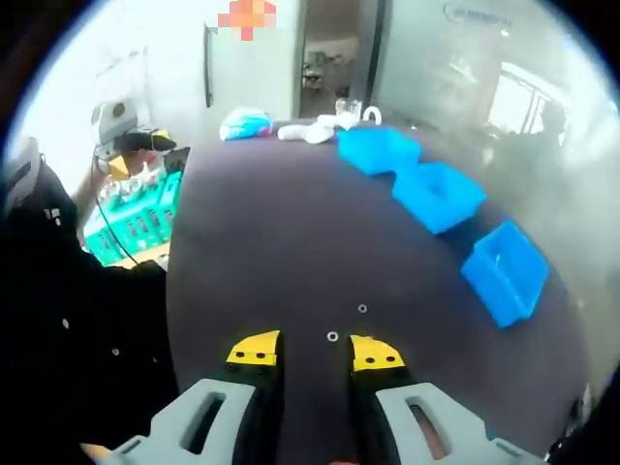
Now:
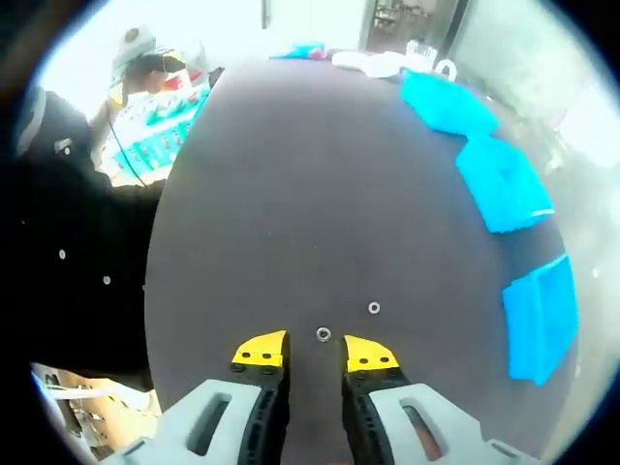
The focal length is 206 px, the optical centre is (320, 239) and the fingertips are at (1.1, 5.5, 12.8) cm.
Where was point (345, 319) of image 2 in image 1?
[345, 321]
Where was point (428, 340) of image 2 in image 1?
[415, 322]
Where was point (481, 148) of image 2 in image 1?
[411, 176]
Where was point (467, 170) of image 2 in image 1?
[403, 197]
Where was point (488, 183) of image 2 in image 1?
[423, 200]
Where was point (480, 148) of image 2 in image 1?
[410, 176]
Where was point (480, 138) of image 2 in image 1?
[408, 168]
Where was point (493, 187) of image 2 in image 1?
[428, 201]
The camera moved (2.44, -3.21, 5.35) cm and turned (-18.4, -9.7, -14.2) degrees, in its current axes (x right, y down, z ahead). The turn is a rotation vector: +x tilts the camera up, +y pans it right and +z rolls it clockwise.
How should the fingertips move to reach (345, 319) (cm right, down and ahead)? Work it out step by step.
In image 1: (345, 321)
Lens distortion: small
Corrected for the turn = (345, 321) rotated by (18.4, 9.7, 14.2) degrees = (366, 260)
Shift in y = 260 - 319 = -59 px
Pixels from centre = 260 - 239 = 21 px
Depth = (focal length * move down - pixels from centre * move ahead) / shift = (206 * (-3.21) - 21 * 5.35) / (-59) = (-661.26 - 112.35) / (-59) = -773.61 / (-59) = 13.1 cm
Right of the camera ~ 1.7 cm
Down from the camera ~ 5.4 cm
Offset = (right, down, depth) - fingertips = (1.7, 5.4, 13.1) - (1.1, 5.5, 12.8) = (0.6, -0.1, 0.3) cm
Between the fingers? yes
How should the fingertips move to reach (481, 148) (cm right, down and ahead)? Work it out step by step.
In image 1: (411, 176)
Lens distortion: too large to triangulate
Estimated depth ~ 16.3 cm
Right of the camera ~ 18.4 cm
Down from the camera ~ -10.4 cm
Offset = (right, down, depth) - fingertips = (18.4, -10.4, 16.3) - (1.1, 5.5, 12.8) = (17.3, -15.9, 3.5) cm
Between the fingers? no
